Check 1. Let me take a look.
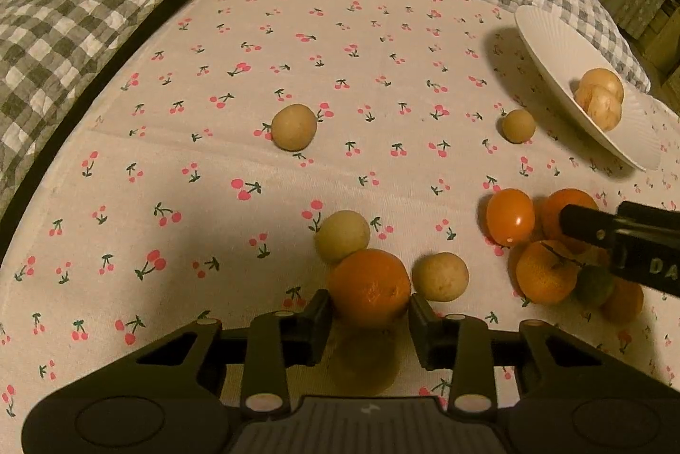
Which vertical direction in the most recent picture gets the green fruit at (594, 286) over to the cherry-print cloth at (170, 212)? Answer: up
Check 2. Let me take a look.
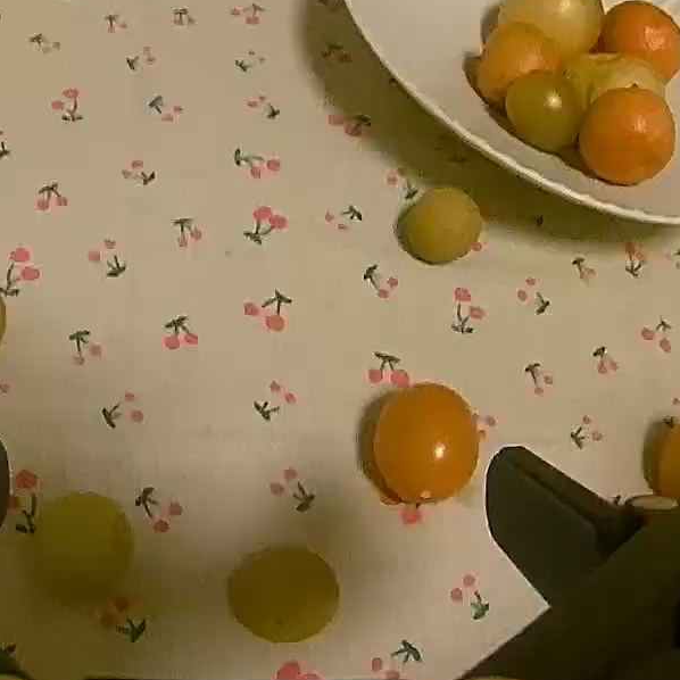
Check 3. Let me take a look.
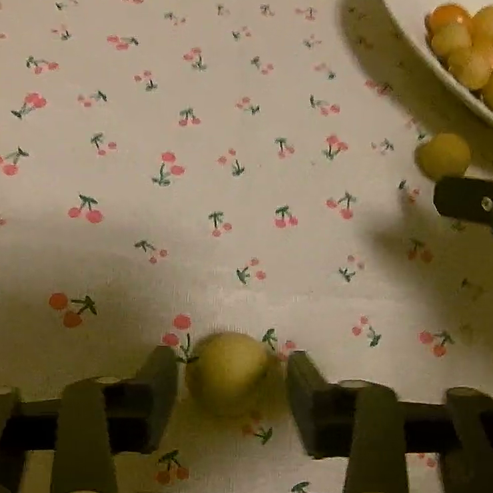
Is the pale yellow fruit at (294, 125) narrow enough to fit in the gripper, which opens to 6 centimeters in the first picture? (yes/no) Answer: Yes.
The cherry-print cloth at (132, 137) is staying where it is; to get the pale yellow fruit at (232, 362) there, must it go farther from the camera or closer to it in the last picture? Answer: farther
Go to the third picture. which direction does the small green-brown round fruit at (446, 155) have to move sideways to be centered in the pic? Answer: left
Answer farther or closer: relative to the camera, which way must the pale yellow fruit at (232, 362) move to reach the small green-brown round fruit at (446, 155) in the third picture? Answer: farther
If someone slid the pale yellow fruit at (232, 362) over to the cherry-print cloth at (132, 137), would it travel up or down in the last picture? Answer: up
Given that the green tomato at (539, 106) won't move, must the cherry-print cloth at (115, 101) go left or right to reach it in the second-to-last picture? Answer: right
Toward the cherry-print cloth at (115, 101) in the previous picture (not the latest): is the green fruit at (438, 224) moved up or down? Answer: up
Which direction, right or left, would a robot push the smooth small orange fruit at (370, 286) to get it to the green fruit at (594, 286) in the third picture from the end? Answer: right
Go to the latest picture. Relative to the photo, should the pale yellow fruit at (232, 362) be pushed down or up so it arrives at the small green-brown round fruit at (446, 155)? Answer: up
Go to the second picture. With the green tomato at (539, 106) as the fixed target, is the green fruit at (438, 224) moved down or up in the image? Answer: up
